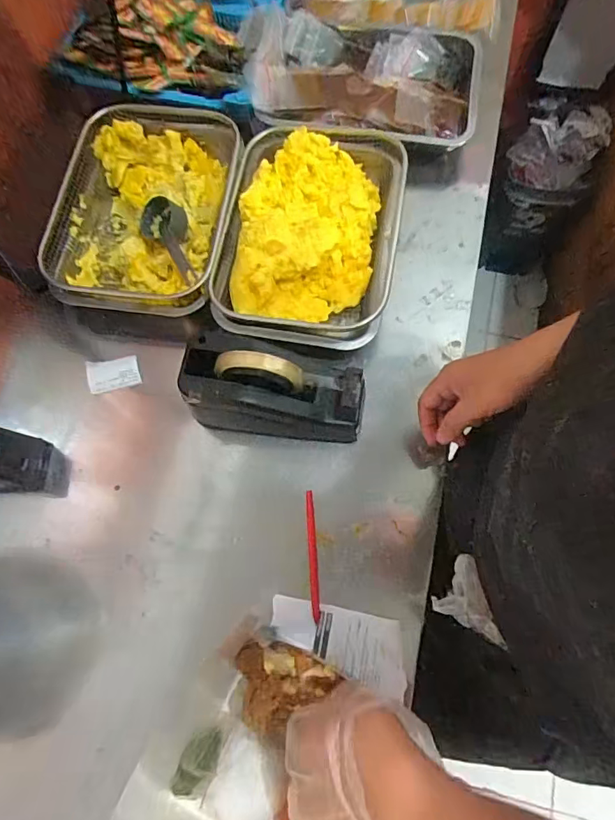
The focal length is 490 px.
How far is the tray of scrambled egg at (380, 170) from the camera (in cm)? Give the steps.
Opposite edges: (331, 128), (297, 344)
True span across the line of sight ≈ 27.4 cm
Apparent span = √((331 - 297)² + (344 - 128)²) = 219 px
Distance = focal length · true span / apparent span = 490 · 27.4 / 219 = 61.3 cm
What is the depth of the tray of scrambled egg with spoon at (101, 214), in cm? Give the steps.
Opposite edges: (161, 105), (110, 310)
True span across the line of sight ≈ 27.3 cm
Apparent span = √((161 - 110)² + (310 - 105)²) = 211 px
Distance = focal length · true span / apparent span = 490 · 27.3 / 211 = 63.4 cm
